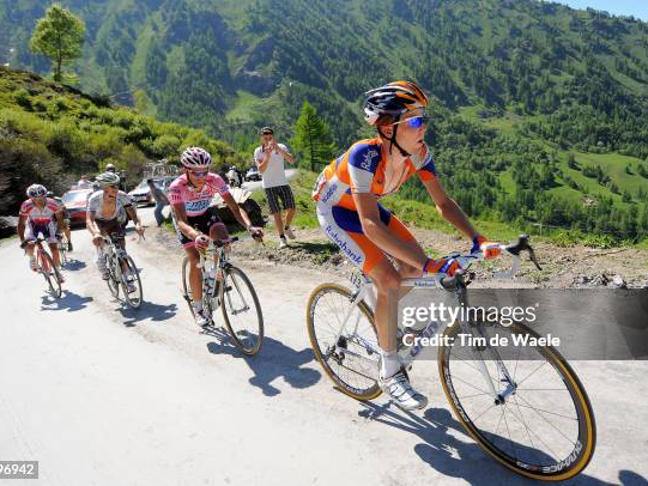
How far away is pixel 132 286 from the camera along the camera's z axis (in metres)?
8.24

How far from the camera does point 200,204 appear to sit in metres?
6.52

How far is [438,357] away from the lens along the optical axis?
147 inches

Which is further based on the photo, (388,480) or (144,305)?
(144,305)

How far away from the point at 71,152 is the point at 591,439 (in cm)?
4526

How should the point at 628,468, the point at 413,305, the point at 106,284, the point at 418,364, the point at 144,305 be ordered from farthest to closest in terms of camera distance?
the point at 106,284 > the point at 144,305 > the point at 413,305 > the point at 418,364 > the point at 628,468

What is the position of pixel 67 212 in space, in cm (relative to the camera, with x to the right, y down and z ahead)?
(-1145, -137, 1978)

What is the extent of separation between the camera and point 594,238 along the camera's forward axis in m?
9.06

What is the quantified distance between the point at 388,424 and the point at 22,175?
29001mm

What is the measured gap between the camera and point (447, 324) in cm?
356

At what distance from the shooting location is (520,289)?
6.87m

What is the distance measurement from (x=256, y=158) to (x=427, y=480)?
28.3 ft

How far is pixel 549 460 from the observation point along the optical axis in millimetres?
3452

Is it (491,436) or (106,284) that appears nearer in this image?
(491,436)

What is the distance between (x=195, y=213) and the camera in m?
6.55

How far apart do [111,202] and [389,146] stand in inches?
275

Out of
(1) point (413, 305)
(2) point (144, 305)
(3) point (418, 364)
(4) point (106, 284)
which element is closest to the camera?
(3) point (418, 364)

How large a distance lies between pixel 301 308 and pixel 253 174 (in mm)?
46817

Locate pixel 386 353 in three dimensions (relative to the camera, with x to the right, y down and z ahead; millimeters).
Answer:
(565, 1004, 4026)

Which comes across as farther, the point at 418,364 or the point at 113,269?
the point at 113,269

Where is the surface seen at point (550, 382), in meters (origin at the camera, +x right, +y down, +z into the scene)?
(1.79, 1.10, 3.51)

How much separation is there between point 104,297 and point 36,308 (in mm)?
1347

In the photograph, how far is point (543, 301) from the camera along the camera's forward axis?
6368 millimetres
